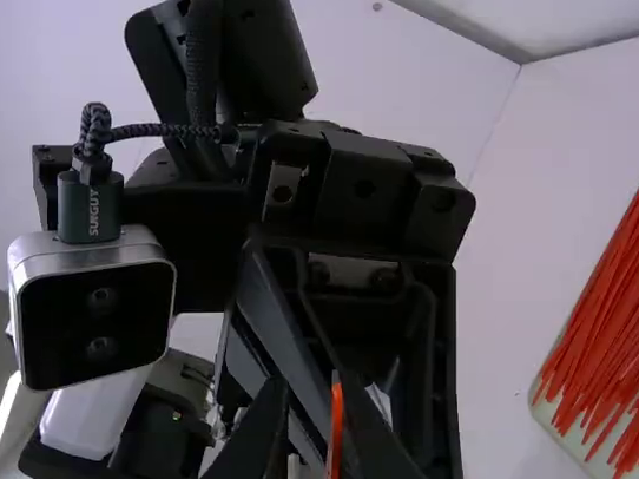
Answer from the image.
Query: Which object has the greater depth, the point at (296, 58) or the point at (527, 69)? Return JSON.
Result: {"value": "point at (527, 69)"}
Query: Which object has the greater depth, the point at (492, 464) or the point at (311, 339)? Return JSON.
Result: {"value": "point at (492, 464)"}
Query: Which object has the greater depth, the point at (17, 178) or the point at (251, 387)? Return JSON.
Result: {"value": "point at (17, 178)"}
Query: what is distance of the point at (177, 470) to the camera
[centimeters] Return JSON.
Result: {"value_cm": 37.5}
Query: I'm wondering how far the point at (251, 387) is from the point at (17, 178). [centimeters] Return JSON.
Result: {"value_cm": 88.6}
